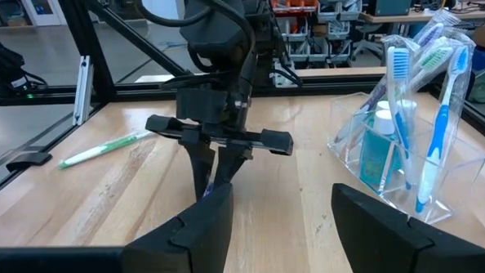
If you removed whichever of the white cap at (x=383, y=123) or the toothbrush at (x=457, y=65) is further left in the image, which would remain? The toothbrush.
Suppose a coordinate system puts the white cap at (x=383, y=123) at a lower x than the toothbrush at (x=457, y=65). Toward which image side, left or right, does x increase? Right.
